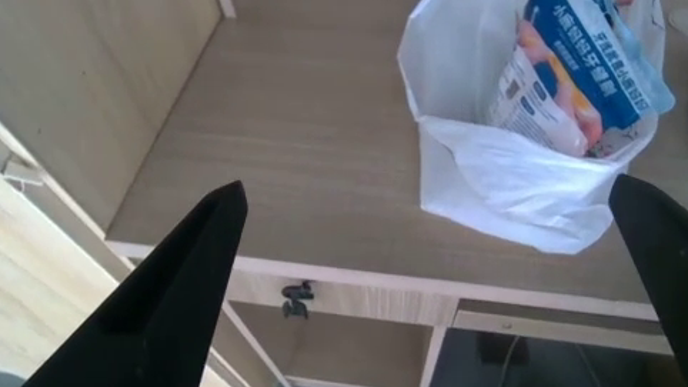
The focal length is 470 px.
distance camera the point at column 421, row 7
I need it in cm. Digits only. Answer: 47.9
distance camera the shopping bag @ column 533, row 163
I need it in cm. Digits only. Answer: 32.9
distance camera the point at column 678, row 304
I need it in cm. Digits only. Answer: 9.3
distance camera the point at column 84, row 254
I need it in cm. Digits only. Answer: 41.1
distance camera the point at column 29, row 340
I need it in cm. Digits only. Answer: 68.9
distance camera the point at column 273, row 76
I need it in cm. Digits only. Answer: 52.3
